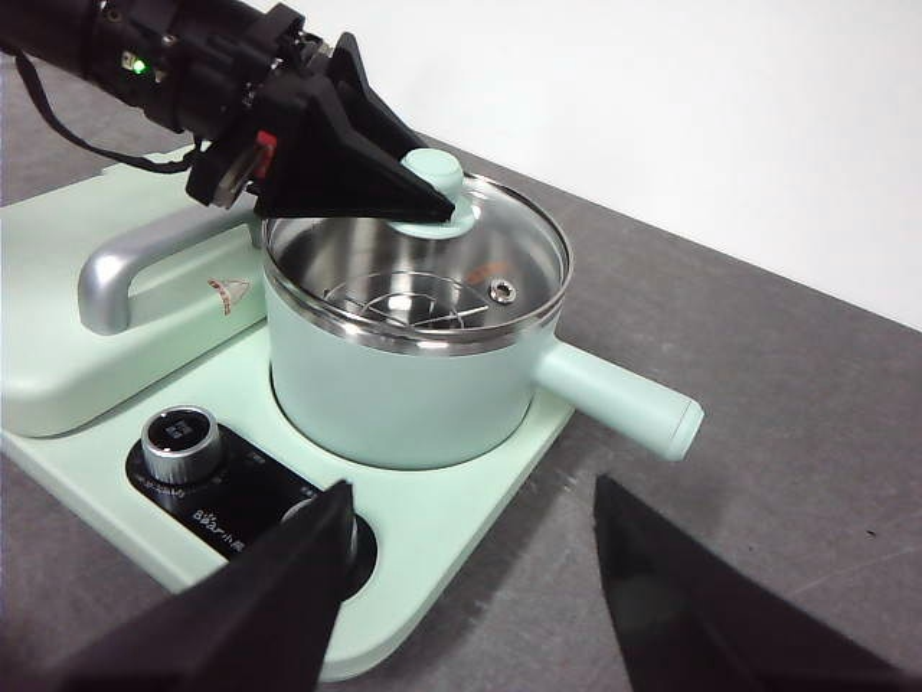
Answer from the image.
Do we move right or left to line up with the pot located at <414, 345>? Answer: left
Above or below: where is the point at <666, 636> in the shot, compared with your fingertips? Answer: below
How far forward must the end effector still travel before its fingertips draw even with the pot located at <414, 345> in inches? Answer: 6.1 inches
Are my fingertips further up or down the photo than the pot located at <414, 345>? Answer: down
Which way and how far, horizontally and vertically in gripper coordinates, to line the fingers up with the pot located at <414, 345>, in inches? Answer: 1.0 inches to the left, 1.1 inches down
